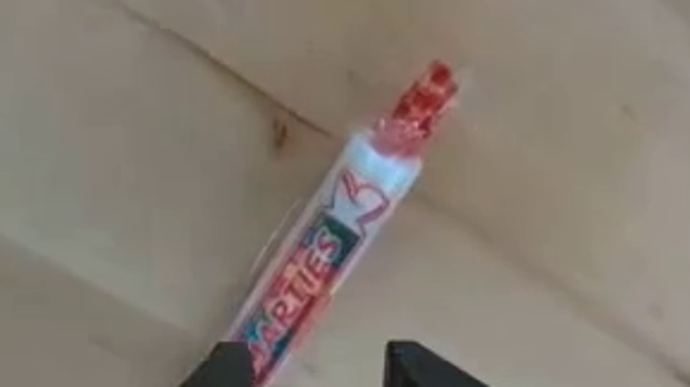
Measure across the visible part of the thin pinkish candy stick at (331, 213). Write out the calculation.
True size ≈ 1.3 cm
Edge pixels: (310, 199), (372, 240)
Size in pixels = sqrt((372 - 310)^2 + (240 - 199)^2) = 74 px
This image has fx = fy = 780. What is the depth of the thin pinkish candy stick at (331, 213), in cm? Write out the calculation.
Depth = focal length * true size / size in pixels = 780 * 1.3 / 74 = 13.7 cm
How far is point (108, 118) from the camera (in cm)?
13.2
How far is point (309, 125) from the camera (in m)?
0.130
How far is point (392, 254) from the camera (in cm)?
13.7
